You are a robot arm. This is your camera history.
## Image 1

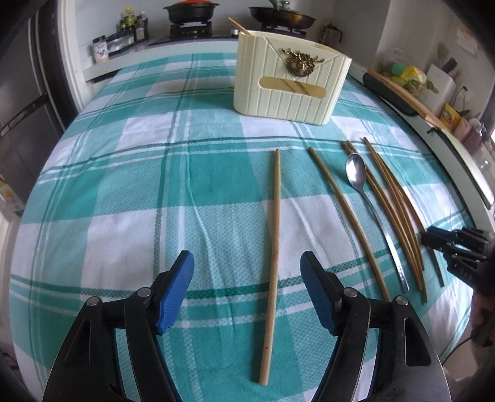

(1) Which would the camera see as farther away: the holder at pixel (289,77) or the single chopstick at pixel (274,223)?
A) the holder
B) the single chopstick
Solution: A)
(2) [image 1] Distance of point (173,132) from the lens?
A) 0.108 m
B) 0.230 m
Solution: B)
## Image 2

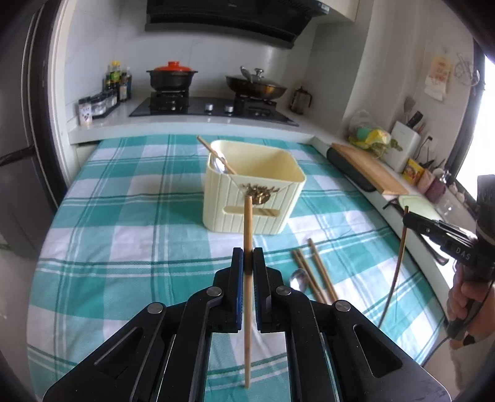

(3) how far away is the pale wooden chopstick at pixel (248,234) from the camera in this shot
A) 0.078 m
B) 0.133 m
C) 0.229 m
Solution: B)
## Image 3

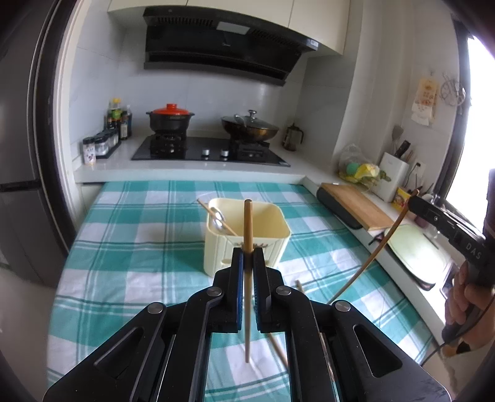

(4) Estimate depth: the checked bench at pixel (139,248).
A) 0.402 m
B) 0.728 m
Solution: A)
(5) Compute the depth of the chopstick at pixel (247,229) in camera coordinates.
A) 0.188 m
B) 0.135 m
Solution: B)
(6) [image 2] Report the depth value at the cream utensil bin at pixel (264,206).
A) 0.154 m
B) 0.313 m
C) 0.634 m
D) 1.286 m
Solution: B)
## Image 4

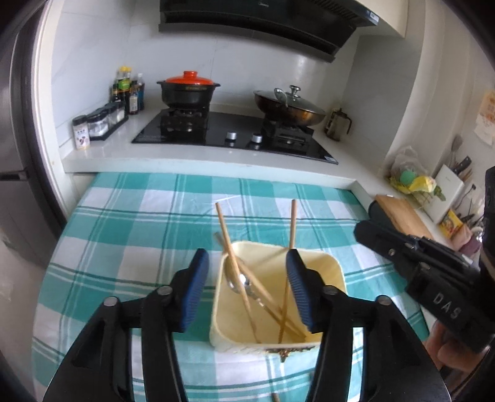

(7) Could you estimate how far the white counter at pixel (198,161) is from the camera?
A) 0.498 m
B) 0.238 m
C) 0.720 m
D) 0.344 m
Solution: A)
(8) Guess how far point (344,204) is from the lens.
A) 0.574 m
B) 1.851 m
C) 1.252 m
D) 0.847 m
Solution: A)
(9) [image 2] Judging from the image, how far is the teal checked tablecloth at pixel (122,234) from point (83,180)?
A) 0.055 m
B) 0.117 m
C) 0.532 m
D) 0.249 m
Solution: D)
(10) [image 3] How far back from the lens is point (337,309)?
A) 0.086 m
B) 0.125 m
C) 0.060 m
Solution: C)
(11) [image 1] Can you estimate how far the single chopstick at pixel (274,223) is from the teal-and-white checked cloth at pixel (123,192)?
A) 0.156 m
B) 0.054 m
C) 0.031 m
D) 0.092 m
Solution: A)
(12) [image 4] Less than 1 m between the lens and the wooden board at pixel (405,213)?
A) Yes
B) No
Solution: A)
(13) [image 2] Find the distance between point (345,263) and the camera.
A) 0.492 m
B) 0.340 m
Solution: B)
